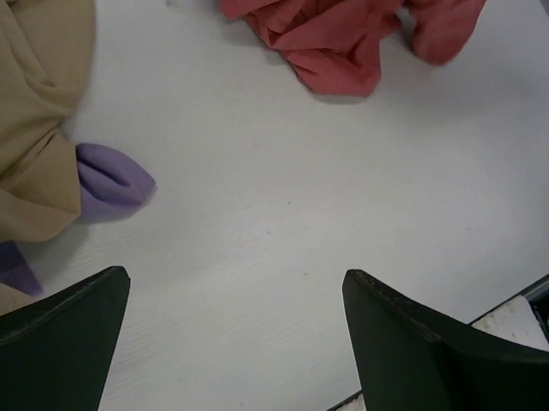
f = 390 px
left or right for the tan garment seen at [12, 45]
left
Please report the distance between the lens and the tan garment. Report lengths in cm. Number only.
30.5
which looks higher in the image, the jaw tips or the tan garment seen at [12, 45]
the tan garment seen at [12, 45]
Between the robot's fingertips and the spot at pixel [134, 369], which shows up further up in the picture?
the robot's fingertips
